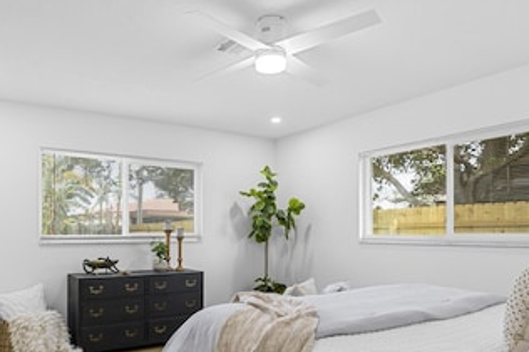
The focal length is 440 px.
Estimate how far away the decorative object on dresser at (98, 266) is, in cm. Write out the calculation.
Edge pixels: (82, 266), (118, 264)
True size ≈ 36.7 cm
Size in the image = sqrt((118 - 82)^2 + (266 - 264)^2) = 36 px
Distance = focal length * true size / size in the image = 440 * 36.7 / 36 = 448.6 cm
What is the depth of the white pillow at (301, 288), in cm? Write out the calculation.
Edge pixels: (284, 294), (316, 285)
True size ≈ 33.5 cm
Size in the image = sqrt((316 - 284)^2 + (294 - 285)^2) = 33 px
Distance = focal length * true size / size in the image = 440 * 33.5 / 33 = 446.7 cm
